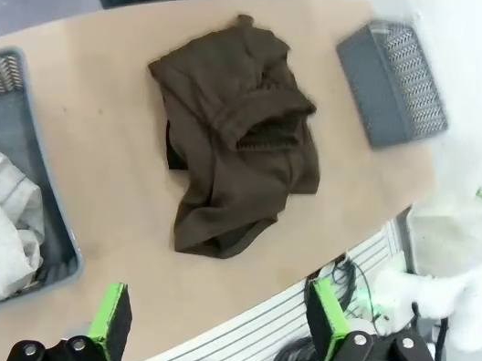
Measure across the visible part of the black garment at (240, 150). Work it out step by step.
Physical size ≈ 34.3 cm
Edge pixels: (224, 30), (253, 238)
Size in pixels = √((253 - 224)² + (238 - 30)²) = 210 px
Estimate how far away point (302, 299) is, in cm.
77.1
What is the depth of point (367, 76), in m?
0.648
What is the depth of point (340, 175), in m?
0.665
